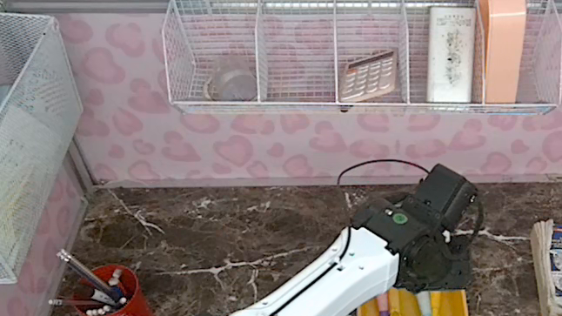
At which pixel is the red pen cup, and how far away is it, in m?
(109, 297), 0.970 m
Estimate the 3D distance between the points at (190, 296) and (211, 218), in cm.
17.2
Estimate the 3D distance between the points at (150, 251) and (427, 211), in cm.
61.5
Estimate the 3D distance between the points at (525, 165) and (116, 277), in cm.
76.9
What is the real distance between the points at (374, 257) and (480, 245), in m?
0.545
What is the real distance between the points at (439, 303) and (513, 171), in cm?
37.1
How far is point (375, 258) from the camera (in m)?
0.631
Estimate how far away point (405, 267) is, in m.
0.667
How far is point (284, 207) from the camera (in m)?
1.208
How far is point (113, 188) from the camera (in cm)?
124.7
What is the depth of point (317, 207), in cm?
120.2
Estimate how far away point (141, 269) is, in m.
1.112
